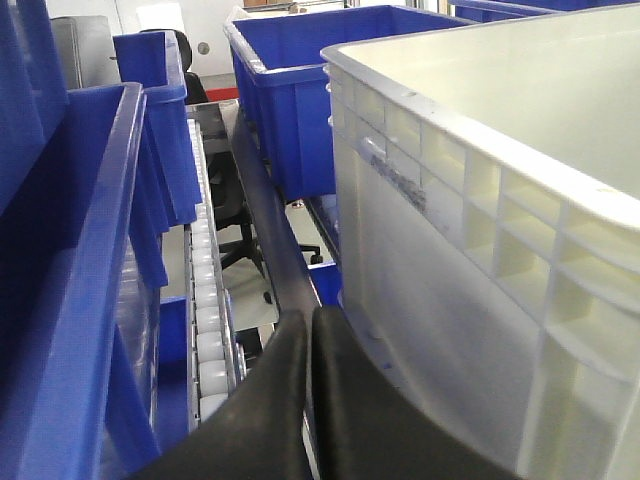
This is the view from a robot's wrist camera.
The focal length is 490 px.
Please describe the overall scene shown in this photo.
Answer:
The photo shows several plastic containers in what appears to be an indoor workspace, with a large whitish bin on the right and blue bins on the left and in the background. A metal rail lined with pale rollers runs between them. Part of a black chair with a wheeled base is visible on the floor further back.
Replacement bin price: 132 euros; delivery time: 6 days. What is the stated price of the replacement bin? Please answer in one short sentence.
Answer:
The replacement bin is priced at 132 euros.
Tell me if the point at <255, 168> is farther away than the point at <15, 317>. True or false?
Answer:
True
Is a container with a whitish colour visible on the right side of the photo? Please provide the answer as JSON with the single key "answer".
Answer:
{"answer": "yes"}
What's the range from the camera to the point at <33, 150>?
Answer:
371 mm
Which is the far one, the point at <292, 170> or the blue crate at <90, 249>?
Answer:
The point at <292, 170>
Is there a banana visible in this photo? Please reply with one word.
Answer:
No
